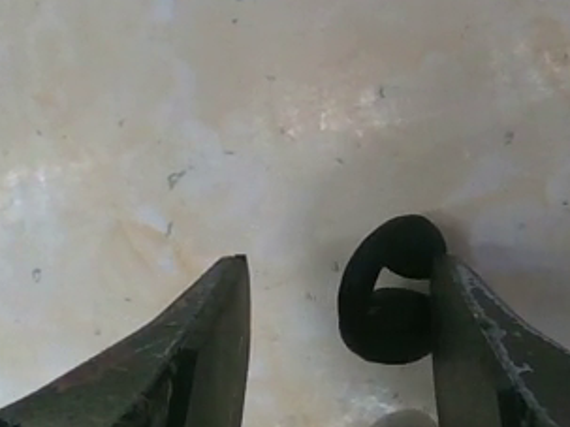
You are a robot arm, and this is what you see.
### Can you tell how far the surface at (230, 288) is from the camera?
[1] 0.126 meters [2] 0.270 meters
1

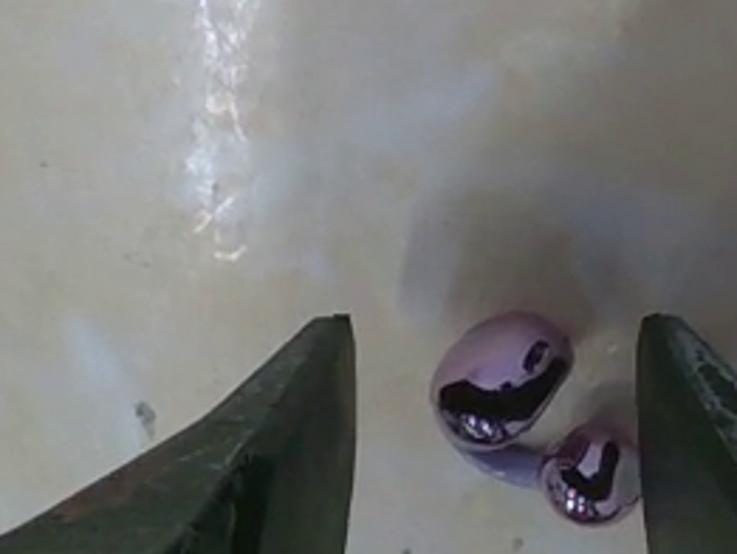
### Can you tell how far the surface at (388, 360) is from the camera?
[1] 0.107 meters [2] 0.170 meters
2

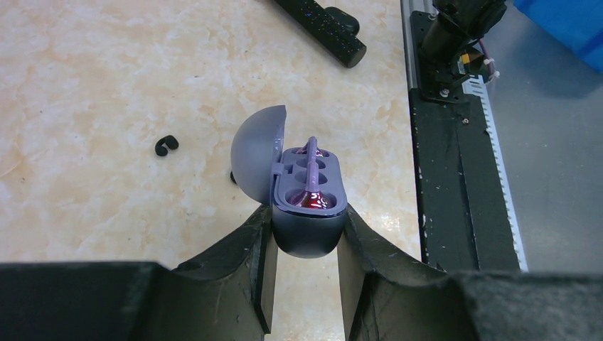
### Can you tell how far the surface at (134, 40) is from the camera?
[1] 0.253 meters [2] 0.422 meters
2

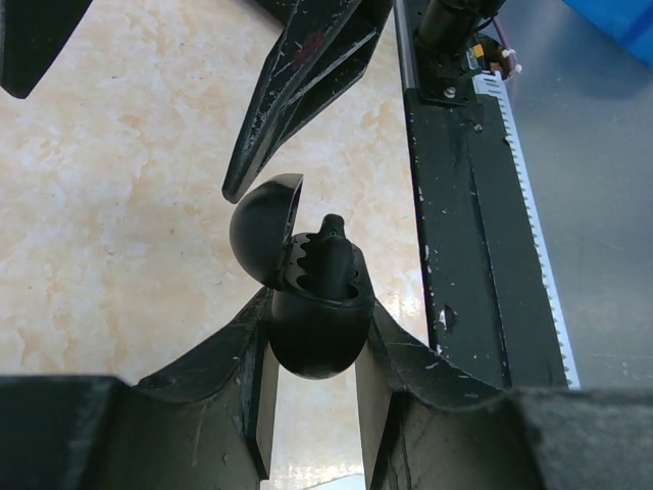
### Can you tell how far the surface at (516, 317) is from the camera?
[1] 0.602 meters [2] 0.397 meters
2

